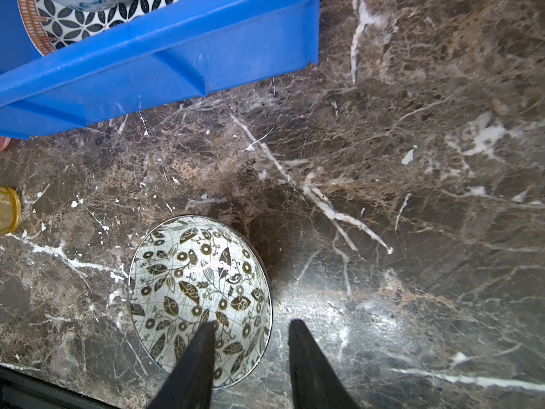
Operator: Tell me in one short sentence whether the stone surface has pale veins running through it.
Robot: Yes, the stone surface has pale veins running through it.
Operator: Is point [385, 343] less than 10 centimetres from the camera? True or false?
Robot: False.
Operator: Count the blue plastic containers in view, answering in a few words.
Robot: One blue container.
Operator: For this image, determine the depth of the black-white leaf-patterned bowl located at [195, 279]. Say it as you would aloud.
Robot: Twenty-one centimetres.
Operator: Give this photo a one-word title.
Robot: Tableware
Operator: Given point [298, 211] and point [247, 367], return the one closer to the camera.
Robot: Point [247, 367].
